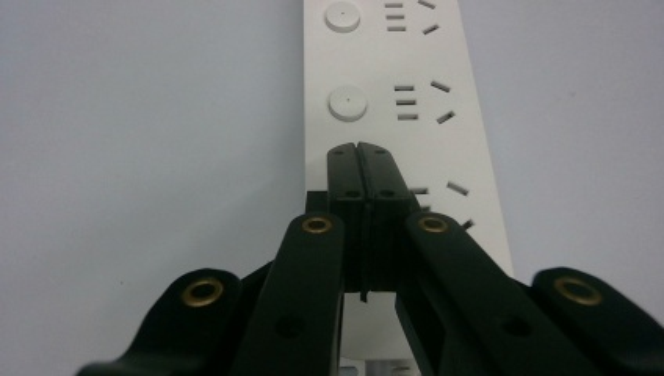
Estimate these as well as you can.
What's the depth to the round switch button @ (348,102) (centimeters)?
13.0
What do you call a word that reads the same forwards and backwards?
It's called a palindrome, like the word 'level'.
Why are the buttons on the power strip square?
They're not square; they're round.
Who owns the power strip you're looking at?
I can't tell from the photo who owns it.
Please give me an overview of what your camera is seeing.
A white power strip with sockets and round buttons lies on a plain, pale surface. My black gripper, with brass-coloured rings at its joints, reaches over it from the bottom of the view. Its two jaws are together, covering part of the strip.
